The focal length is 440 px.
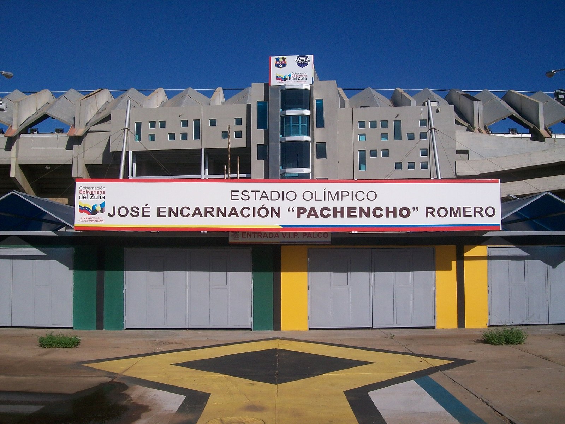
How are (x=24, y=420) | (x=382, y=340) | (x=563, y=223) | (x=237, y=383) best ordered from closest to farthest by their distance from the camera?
(x=24, y=420) → (x=237, y=383) → (x=382, y=340) → (x=563, y=223)

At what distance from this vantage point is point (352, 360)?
983 cm

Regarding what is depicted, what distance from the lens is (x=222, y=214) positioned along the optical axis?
12180 millimetres

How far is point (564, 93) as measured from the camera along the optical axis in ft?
57.9

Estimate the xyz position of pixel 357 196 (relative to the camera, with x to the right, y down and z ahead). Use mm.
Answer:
(2072, -426, 12281)

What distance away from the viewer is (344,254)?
13.5 m

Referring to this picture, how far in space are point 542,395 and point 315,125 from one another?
164 ft

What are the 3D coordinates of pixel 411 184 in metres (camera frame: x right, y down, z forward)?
(3.60, -0.77, 12.38)

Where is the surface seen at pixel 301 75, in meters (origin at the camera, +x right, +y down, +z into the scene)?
(2.37, -16.86, 54.53)

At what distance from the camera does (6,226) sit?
1518 centimetres

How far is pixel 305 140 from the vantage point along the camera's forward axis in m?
52.8

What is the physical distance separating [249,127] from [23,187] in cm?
2939

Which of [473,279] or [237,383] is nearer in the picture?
[237,383]

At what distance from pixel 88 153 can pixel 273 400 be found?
5696 cm

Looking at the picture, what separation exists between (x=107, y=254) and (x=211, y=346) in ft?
15.5

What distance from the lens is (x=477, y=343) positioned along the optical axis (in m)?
11.4

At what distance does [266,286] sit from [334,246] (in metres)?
2.39

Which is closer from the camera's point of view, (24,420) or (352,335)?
(24,420)

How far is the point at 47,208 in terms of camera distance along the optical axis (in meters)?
13.5

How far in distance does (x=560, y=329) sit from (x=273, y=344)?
343 inches

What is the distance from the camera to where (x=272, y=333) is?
12859 millimetres

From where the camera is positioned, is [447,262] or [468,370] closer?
[468,370]

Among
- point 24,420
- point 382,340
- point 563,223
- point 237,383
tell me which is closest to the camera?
point 24,420
